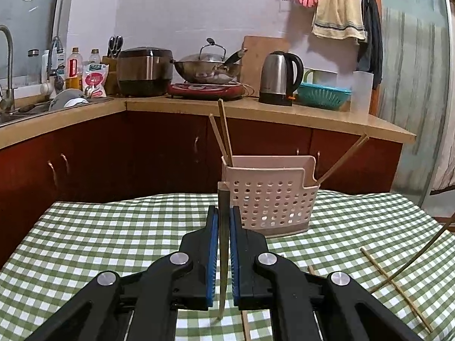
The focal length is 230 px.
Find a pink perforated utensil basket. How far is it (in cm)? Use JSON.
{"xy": [273, 191], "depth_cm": 38.8}
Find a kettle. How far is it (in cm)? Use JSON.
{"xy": [277, 87], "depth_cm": 91.3}
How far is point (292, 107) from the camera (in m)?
0.906
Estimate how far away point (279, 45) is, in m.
1.151
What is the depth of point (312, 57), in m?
1.150
